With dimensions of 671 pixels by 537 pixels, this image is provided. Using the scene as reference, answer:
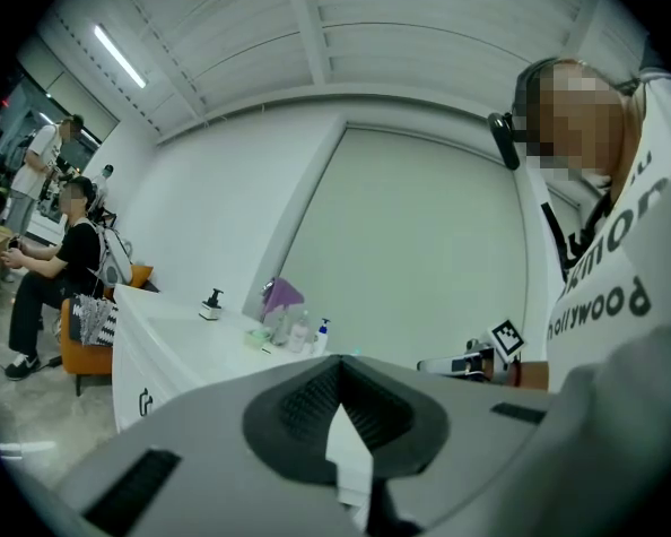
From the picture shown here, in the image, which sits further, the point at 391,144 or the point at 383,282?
the point at 391,144

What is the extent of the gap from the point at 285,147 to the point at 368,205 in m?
0.763

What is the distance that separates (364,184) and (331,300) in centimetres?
77.4

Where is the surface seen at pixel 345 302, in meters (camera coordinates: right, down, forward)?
(0.050, 0.178, 0.868)

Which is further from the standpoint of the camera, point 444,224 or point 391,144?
point 391,144

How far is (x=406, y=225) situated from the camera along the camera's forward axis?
923 mm

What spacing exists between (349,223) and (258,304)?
27.25 inches

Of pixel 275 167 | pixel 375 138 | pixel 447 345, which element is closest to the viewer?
pixel 447 345

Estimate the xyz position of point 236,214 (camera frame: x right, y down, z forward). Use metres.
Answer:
(-0.621, -0.344, 0.959)

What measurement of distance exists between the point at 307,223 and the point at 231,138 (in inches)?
55.55

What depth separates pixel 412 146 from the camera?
1.089 meters

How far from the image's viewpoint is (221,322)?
0.660 metres

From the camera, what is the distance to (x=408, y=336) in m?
0.765

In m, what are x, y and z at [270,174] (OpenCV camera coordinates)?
(-0.429, -0.621, 1.003)

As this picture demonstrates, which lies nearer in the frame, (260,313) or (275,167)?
(260,313)

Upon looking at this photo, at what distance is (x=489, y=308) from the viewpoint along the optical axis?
0.713 meters

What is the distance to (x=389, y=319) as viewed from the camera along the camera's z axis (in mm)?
805

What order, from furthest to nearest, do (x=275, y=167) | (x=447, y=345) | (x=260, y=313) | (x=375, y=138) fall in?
(x=375, y=138) → (x=275, y=167) → (x=260, y=313) → (x=447, y=345)

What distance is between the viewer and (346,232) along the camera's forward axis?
0.976 m

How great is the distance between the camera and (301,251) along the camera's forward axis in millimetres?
991

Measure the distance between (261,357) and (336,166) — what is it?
1255 mm

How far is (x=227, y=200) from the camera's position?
40.17 inches

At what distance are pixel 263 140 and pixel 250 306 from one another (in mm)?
1326
